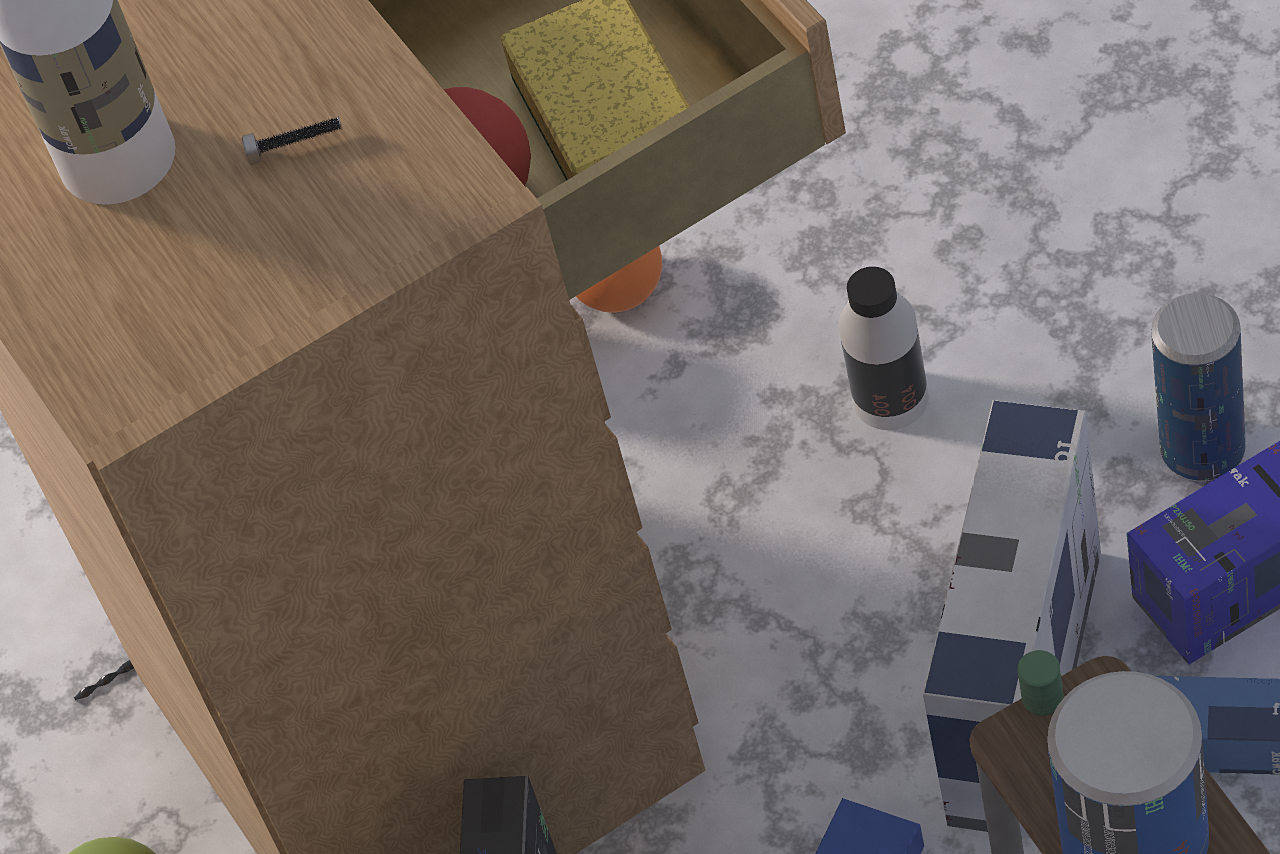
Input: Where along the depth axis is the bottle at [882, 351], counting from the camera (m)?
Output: 2.32
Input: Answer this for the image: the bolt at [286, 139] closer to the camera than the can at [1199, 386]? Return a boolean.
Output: True
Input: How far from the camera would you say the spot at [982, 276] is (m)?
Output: 2.45
